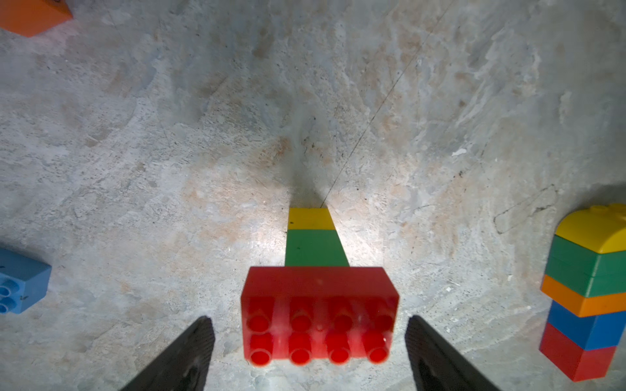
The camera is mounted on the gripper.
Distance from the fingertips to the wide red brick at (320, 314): 0.5 inches.
